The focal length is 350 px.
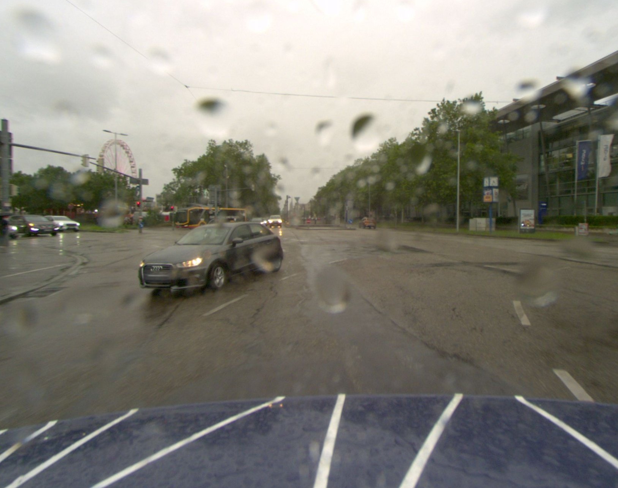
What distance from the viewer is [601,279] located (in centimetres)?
797

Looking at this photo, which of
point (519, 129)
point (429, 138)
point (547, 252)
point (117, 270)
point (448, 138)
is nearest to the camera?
point (117, 270)

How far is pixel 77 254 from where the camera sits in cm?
1684

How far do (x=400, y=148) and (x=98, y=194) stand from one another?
47.5 meters

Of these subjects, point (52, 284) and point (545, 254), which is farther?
point (545, 254)

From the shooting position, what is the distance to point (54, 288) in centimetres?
949

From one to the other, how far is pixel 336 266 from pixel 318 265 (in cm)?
60

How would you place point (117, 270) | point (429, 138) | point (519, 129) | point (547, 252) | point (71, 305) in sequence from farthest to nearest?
point (519, 129)
point (429, 138)
point (547, 252)
point (117, 270)
point (71, 305)

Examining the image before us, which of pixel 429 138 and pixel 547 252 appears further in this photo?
pixel 429 138

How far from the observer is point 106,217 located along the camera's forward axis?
6611cm

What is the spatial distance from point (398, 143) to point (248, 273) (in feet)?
174

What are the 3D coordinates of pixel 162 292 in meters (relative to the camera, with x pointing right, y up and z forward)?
(-2.76, -0.91, 7.07)

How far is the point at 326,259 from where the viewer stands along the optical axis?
1239cm

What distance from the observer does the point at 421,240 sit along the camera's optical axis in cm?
1912

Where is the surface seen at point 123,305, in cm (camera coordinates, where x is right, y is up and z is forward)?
(-353, -116, 723)

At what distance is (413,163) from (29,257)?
3963 centimetres

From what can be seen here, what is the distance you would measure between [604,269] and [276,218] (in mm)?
48534

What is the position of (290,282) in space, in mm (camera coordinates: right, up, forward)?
(-392, -932, 8818)

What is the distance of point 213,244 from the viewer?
920cm

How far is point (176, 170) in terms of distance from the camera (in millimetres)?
65211

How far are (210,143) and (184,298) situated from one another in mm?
70050

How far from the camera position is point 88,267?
12.8 metres
